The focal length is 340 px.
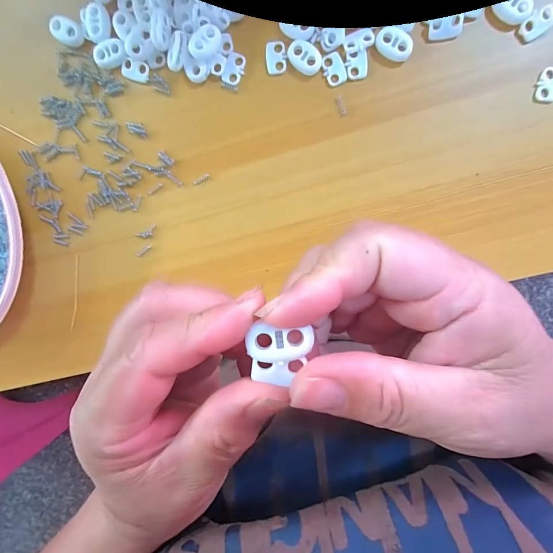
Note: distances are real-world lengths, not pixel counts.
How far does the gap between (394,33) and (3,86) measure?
0.264 meters

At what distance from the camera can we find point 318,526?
0.481ft

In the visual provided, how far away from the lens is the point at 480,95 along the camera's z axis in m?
0.204

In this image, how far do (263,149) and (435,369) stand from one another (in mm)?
171

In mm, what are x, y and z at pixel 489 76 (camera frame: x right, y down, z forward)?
(128, -120, 202)

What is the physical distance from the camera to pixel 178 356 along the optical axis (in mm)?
104

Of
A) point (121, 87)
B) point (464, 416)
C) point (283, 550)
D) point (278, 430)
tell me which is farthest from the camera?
point (121, 87)

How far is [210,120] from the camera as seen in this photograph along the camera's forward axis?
0.220 m

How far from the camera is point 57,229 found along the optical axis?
0.245 meters

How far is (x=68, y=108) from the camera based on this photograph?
0.751 ft

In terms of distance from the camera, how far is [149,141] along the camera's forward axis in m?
0.228

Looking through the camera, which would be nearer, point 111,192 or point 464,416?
point 464,416

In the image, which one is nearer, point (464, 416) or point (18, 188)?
point (464, 416)

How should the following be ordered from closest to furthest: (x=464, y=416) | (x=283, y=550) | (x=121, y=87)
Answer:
(x=464, y=416)
(x=283, y=550)
(x=121, y=87)

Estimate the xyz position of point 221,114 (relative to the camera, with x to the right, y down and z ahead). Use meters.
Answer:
(-0.036, -0.105, 0.219)

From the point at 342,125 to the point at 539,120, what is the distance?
0.118 meters

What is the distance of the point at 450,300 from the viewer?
3.83 inches

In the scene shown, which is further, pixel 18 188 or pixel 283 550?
pixel 18 188

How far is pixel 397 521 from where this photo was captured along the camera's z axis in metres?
0.143

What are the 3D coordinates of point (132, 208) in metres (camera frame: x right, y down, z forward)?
(-0.102, -0.048, 0.238)

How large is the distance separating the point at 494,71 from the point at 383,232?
181 mm

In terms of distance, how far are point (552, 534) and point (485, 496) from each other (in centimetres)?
2.3

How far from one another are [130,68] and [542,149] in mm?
265
